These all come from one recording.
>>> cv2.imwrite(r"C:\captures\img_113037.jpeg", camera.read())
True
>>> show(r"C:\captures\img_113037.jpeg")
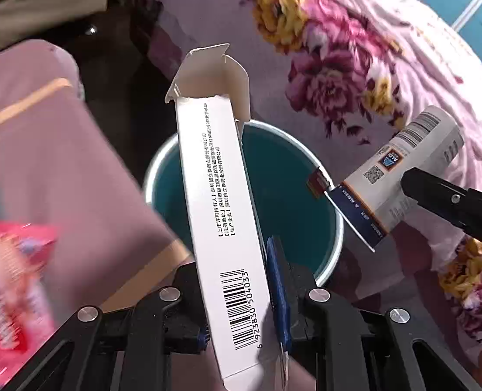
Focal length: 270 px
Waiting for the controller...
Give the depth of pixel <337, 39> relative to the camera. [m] 0.313 m
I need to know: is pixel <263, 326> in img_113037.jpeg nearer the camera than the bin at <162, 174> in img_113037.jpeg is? yes
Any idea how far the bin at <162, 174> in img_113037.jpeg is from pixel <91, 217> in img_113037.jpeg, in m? 0.117 m
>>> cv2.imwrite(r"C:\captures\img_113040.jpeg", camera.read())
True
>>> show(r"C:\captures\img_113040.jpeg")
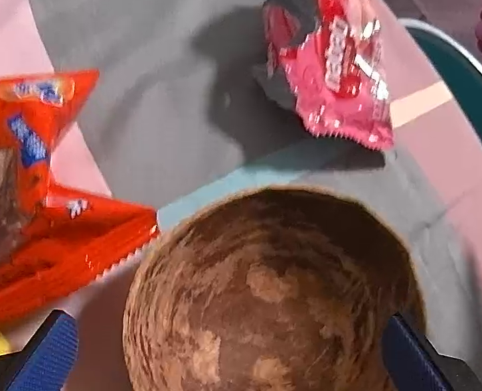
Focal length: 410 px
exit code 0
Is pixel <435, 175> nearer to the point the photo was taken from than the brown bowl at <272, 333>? no
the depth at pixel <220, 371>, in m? 0.137 m
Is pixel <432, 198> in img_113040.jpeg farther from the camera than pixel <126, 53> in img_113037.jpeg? no
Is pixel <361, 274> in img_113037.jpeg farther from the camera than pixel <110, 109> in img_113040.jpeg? yes
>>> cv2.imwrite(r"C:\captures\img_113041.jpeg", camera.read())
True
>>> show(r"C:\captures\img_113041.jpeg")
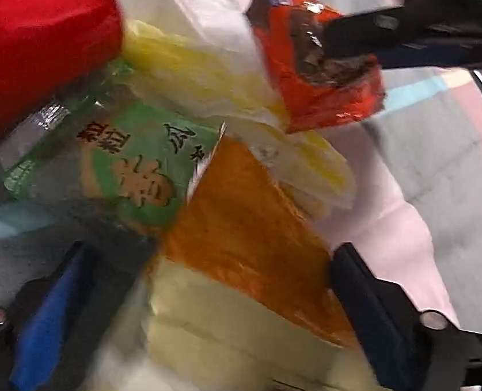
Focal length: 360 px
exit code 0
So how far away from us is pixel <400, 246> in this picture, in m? 0.180 m
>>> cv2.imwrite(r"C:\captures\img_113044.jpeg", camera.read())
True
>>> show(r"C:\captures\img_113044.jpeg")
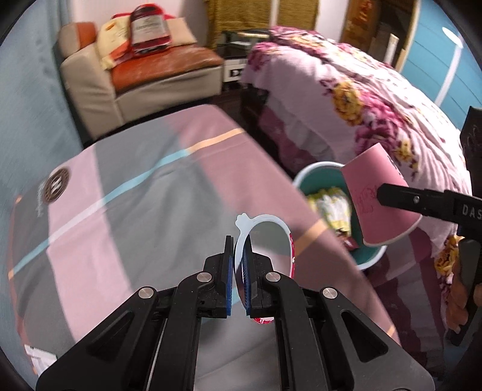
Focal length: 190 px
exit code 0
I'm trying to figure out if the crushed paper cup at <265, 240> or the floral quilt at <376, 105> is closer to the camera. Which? the crushed paper cup
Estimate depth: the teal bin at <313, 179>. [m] 0.384 m
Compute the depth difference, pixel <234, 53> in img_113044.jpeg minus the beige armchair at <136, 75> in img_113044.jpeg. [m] 0.476 m
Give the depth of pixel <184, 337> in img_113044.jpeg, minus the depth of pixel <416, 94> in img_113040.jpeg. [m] -0.208 m
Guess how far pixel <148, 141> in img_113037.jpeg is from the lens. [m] 0.822 m
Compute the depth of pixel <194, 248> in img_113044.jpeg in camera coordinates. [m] 0.203 m
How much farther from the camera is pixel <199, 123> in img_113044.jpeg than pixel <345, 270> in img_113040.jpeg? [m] 0.171 m
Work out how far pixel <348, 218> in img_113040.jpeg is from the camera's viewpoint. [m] 0.145 m
